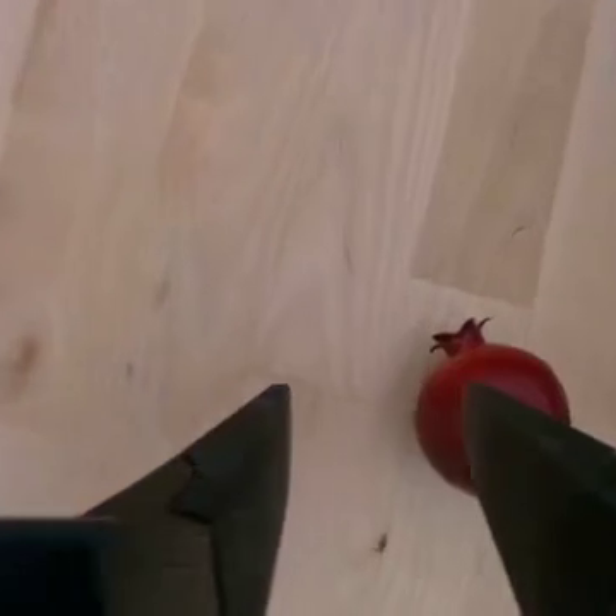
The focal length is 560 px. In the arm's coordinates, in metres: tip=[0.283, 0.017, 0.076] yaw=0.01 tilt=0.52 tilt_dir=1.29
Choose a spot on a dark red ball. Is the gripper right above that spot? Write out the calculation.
Dark red ball: pixel (447, 408)
Spot straight below the gripper: (313, 398)
Error right in the picture ≈ 0.035 m
Error up in the picture ≈ -0.002 m
Picture right, in the arm's axes = (cos(yaw), sin(yaw)) = (cos(0.01), sin(0.01)) = (1.000, 0.010)
Picture up, in the arm's axes = (-sin(yaw), cos(yaw)) = (-0.010, 1.000)
Move = error right × picture right + error up × picture up = 0.035 × (1.000, 0.010) + (-0.002) × (-0.010, 1.000) = (0.035, -0.002) m
Target = tip + move = (0.283, 0.017) + (0.035, -0.002) = (0.318, 0.015) m
Length of the move = √(0.035² + (-0.002)²) = 0.035 m
Lined up (within 0.02 m)? 0.035 ≥ 0.02, so no
